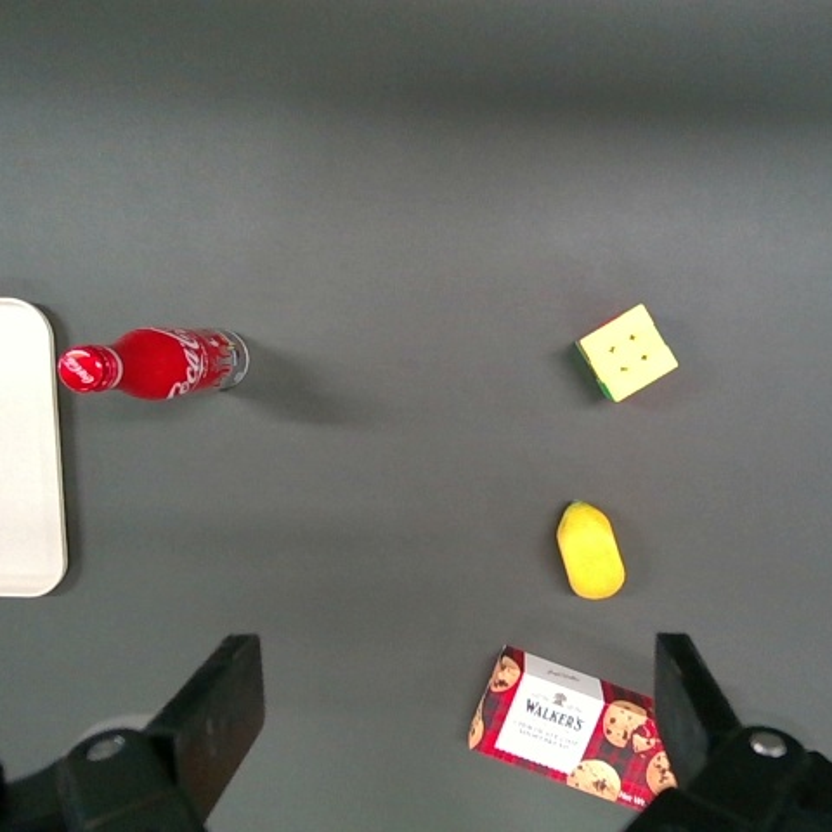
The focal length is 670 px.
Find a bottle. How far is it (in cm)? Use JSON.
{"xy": [153, 364], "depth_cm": 44.5}
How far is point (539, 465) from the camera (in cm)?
58.3
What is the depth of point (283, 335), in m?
0.576
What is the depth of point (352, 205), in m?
0.562
